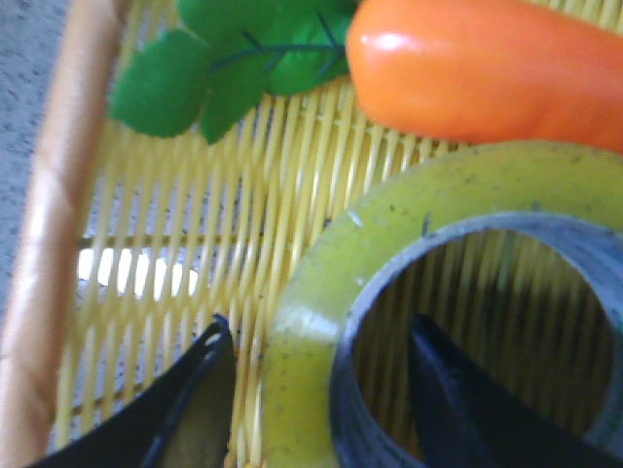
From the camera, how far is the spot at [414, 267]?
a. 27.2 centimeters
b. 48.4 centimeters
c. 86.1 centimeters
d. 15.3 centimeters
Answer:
d
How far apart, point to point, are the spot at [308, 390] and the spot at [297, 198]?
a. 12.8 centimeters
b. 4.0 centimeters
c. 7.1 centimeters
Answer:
c
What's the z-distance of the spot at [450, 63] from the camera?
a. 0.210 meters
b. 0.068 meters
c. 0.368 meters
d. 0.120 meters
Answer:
d
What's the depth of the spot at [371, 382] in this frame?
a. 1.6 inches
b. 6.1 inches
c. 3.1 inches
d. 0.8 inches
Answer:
b
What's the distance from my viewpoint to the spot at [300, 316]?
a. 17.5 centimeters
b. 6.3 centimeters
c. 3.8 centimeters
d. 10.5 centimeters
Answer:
d
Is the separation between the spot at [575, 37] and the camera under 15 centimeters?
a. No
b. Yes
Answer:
b
